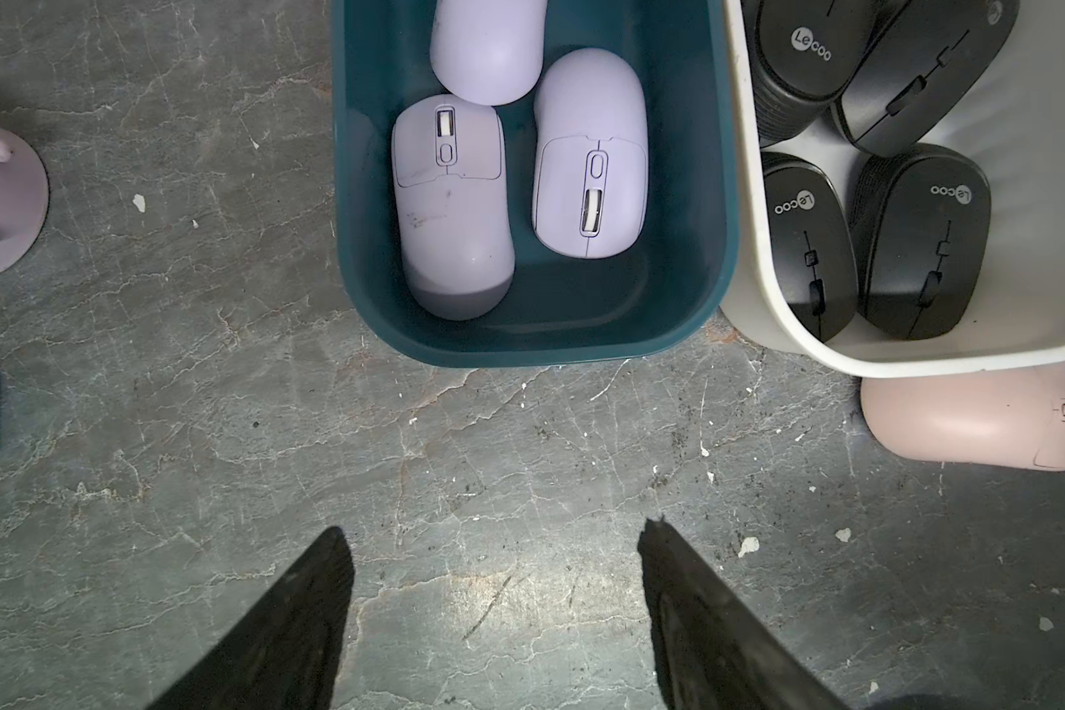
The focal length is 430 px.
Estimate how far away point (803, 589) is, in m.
0.228
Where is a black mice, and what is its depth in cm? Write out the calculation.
Position in the image: (949, 9)
Edge pixels: (879, 12), (974, 82)
Apparent span = sqrt((974 - 879)^2 + (82 - 12)^2) = 118 px
Actual span: about 5.7 cm
Depth = focal length * actual span / apparent span = 430 * 5.7 / 118 = 20.8 cm
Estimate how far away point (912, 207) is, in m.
0.213
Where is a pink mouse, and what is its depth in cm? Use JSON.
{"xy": [975, 415], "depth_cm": 20.3}
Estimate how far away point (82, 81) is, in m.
0.250
